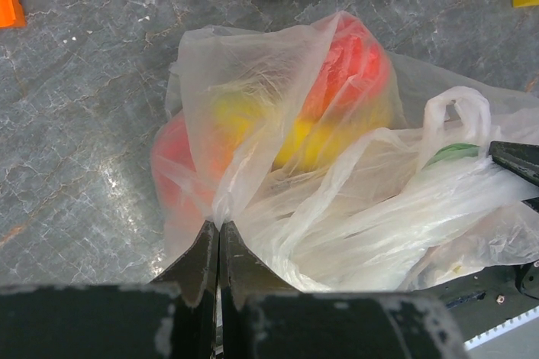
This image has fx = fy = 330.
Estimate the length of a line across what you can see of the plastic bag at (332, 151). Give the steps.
Physical size ≈ 22.5 cm
Edges: (152, 154), (485, 149)
Size in the image = sqrt((485 - 152)^2 + (154 - 149)^2) = 333 px
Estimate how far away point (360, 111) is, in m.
0.197
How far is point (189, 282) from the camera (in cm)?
8.0
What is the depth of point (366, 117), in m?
0.197
